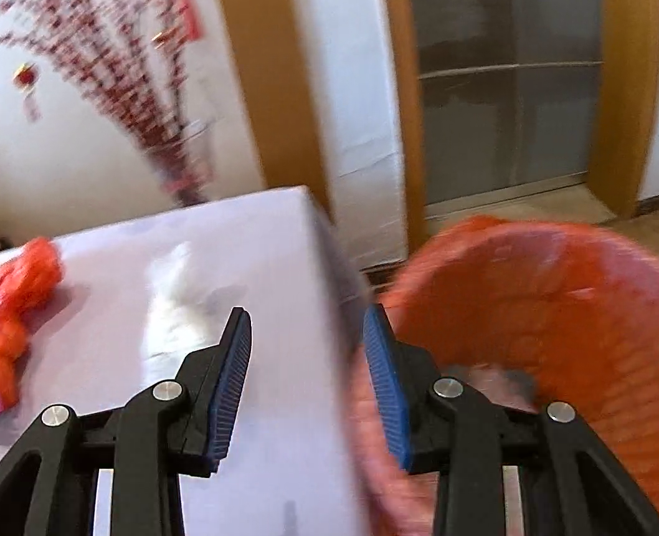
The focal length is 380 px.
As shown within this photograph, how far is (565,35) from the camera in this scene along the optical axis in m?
1.01

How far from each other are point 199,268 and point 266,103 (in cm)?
60.4

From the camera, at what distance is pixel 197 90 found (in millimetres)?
785

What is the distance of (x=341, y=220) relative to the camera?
107.0 centimetres

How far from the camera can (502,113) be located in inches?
47.38

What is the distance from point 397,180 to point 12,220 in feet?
4.03

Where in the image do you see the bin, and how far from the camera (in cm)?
[590,326], 30.2 cm

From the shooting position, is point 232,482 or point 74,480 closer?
point 74,480

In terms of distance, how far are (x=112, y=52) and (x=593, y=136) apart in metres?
1.68

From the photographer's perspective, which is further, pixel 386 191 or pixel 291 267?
pixel 386 191

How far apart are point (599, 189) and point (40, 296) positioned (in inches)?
71.24

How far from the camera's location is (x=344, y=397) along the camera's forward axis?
0.23 metres

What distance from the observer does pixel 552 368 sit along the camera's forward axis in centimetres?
35.3

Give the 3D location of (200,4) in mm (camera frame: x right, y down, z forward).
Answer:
(-275, -562, 653)

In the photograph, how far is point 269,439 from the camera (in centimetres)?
21.2

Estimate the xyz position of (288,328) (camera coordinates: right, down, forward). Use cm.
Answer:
(-3.0, 4.4, 27.8)

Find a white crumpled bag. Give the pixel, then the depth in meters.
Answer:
(175, 308), 0.263 meters

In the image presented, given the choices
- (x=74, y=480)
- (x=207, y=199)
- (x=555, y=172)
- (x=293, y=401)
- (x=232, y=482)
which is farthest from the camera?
(x=555, y=172)

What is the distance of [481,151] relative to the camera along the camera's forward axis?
1.30 m
